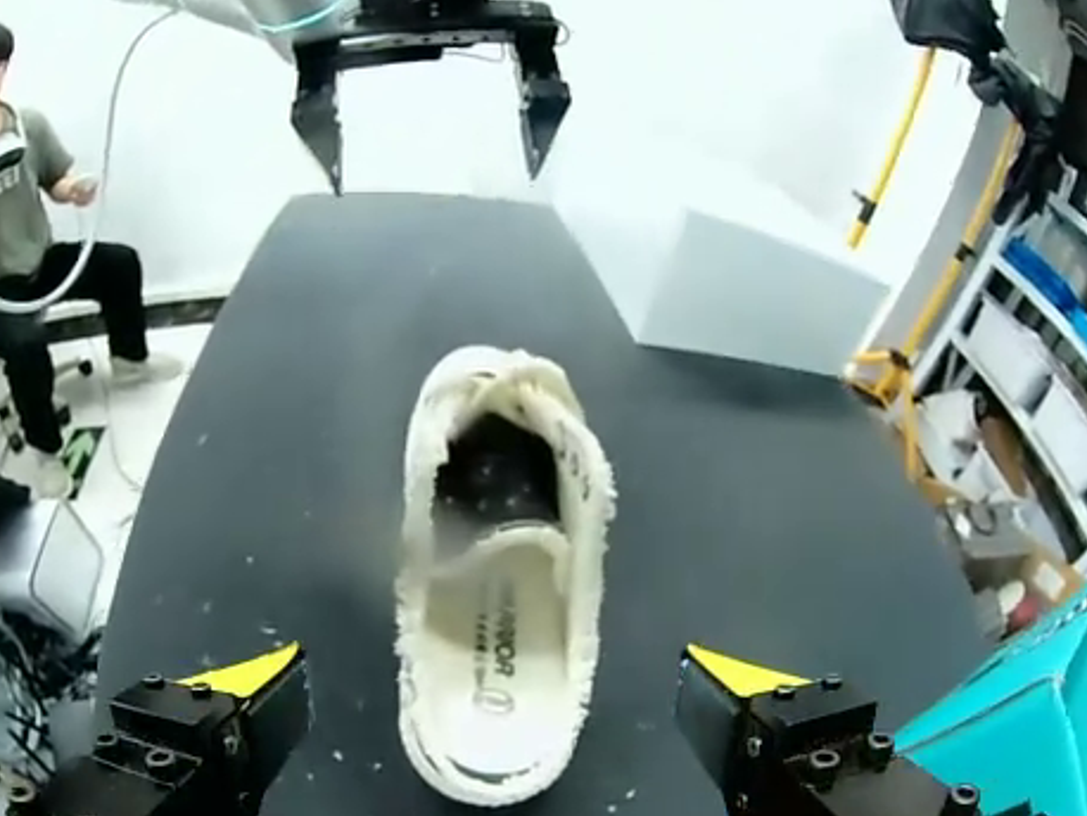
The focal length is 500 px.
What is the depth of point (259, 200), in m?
1.266
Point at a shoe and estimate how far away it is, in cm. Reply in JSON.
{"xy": [509, 475], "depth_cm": 22.7}
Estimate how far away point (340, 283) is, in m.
0.439
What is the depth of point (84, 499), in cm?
103.8
